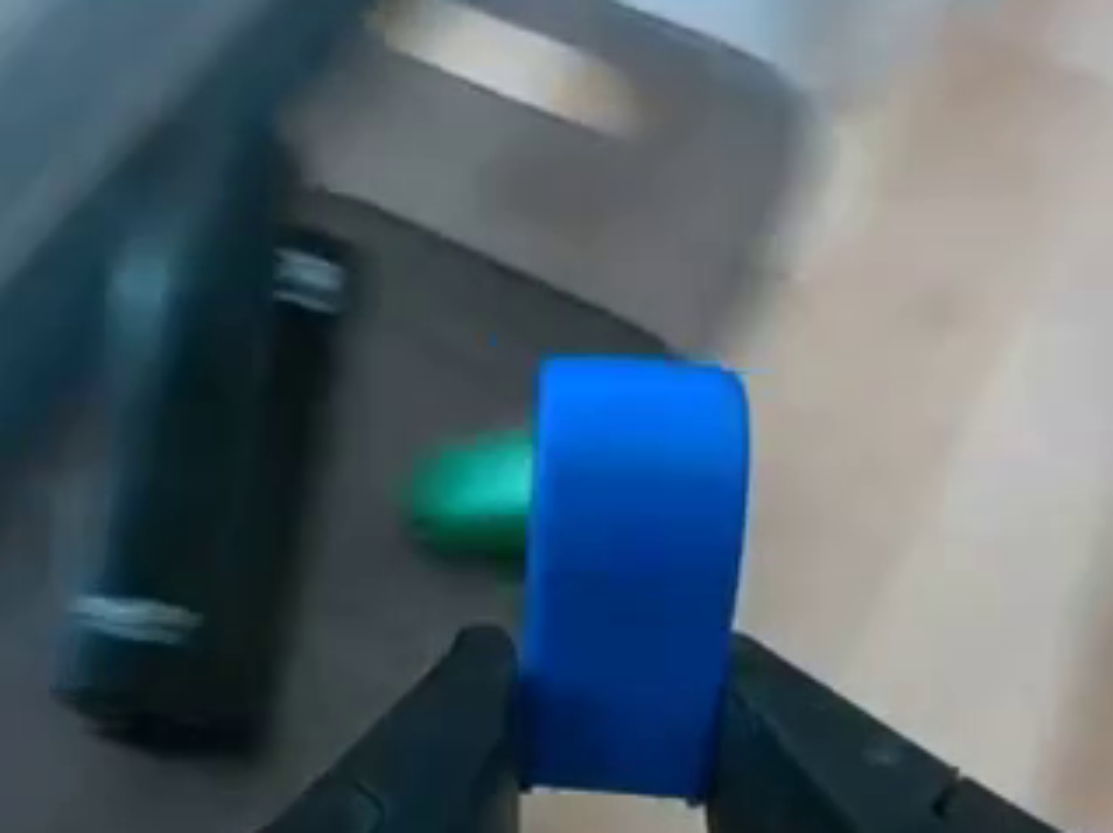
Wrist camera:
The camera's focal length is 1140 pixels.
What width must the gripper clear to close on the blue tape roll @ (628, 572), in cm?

1.7 centimetres, roughly.

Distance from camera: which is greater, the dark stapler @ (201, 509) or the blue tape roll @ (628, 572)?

The dark stapler lies farther out.

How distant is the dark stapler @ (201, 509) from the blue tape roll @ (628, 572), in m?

Close to 0.148 metres.

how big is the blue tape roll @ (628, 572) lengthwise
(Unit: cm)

3.6 centimetres end to end.

